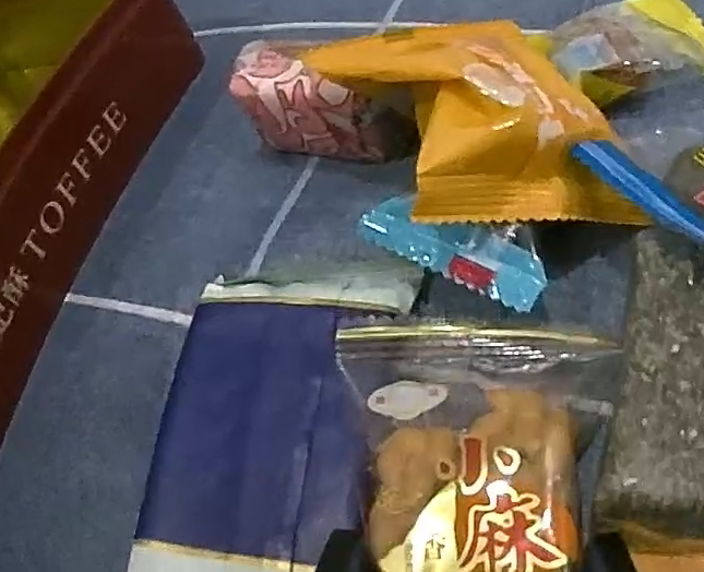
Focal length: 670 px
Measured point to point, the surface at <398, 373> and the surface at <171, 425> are 2.2 inches apart.
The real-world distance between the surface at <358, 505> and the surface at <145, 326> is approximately 3.7 inches.
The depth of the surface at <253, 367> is 5.9 inches.
